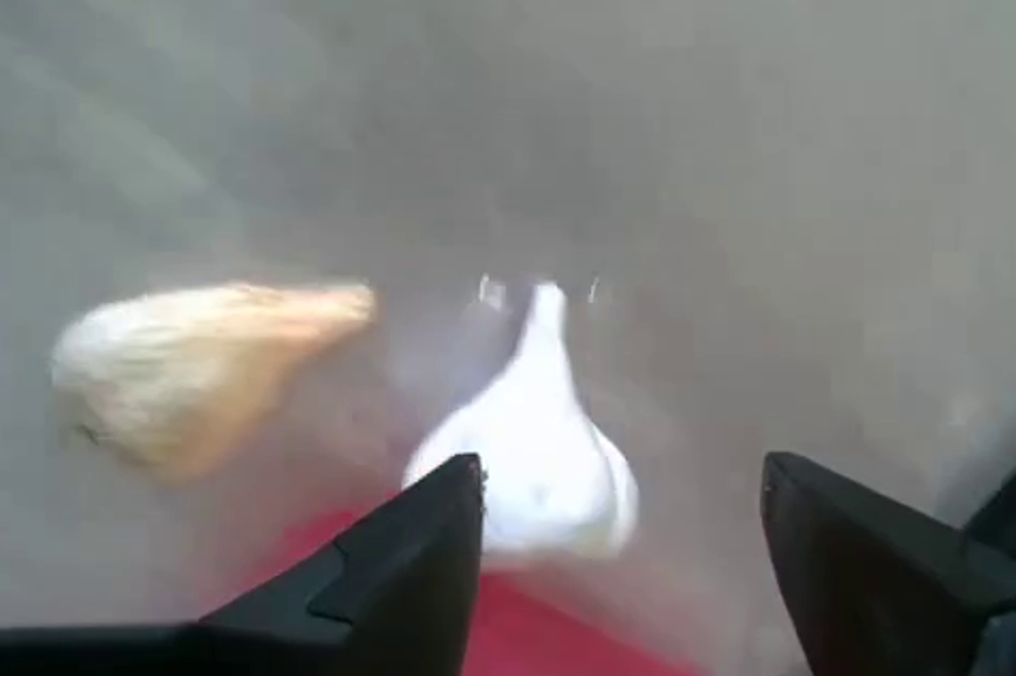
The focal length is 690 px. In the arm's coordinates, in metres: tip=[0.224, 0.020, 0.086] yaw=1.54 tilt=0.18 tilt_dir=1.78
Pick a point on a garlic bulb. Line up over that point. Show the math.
Garlic bulb: pixel (532, 459)
Spot straight below the gripper: (550, 327)
Offset right in the picture ≈ -0.010 m
Offset up in the picture ≈ -0.019 m
Picture right, in the arm's axes = (cos(yaw), sin(yaw)) = (cos(1.54), sin(1.54)) = (0.031, 1.000)
Picture up, in the arm's axes = (-sin(yaw), cos(yaw)) = (-1.000, 0.031)
Move = offset right × picture right + offset up × picture up = -0.010 × (0.031, 1.000) + (-0.019) × (-1.000, 0.031) = (0.019, -0.011) m
Goal = tip + move = (0.224, 0.020) + (0.019, -0.011) = (0.243, 0.009) m
Length of the move = √(0.019² + (-0.011)²) = 0.022 m
Lined up to begin with (within 0.02 m)? 0.022 ≥ 0.02, so no
